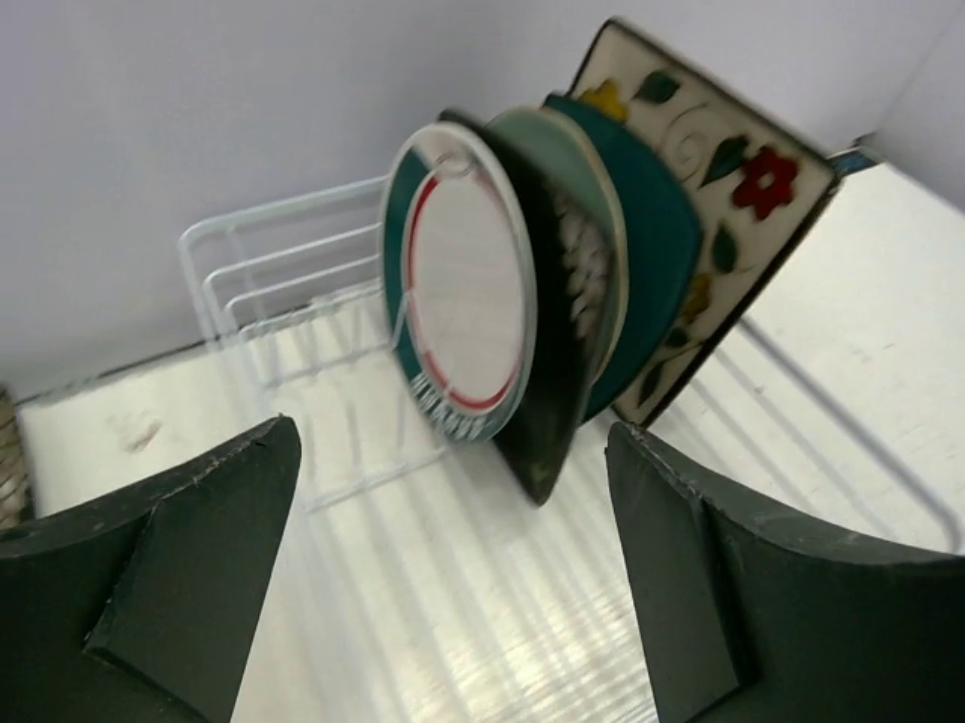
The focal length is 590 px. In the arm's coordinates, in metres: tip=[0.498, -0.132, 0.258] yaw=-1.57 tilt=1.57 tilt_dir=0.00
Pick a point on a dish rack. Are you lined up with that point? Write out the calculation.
Dish rack: at (457, 603)
Spot straight below the gripper: (433, 664)
Error right in the image ≈ 0.014 m
Error up in the image ≈ 0.035 m
Image right, in the arm's axes = (cos(yaw), sin(yaw)) = (cos(-1.57), sin(-1.57)) = (0.001, -1.000)
Image up, in the arm's axes = (-sin(yaw), cos(yaw)) = (1.000, 0.001)
Move = error right × image right + error up × image up = 0.014 × (0.001, -1.000) + 0.035 × (1.000, 0.001) = (0.035, -0.014) m
Target = tip + move = (0.498, -0.132) + (0.035, -0.014) = (0.533, -0.146) m
Distance to move = √(0.035² + (-0.014)²) = 0.038 m
Lined up (within 0.02 m)? 0.038 ≥ 0.02, so no
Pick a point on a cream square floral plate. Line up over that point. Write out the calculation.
Cream square floral plate: at (756, 181)
Spot straight below the gripper: (433, 664)
Error right in the image ≈ 0.169 m
Error up in the image ≈ 0.208 m
Image right, in the arm's axes = (cos(yaw), sin(yaw)) = (cos(-1.57), sin(-1.57)) = (0.001, -1.000)
Image up, in the arm's axes = (-sin(yaw), cos(yaw)) = (1.000, 0.001)
Move = error right × image right + error up × image up = 0.169 × (0.001, -1.000) + 0.208 × (1.000, 0.001) = (0.208, -0.169) m
Target = tip + move = (0.498, -0.132) + (0.208, -0.169) = (0.706, -0.301) m
Distance to move = √(0.208² + (-0.169)²) = 0.268 m
Already lined up (within 0.02 m)? 0.268 ≥ 0.02, so no
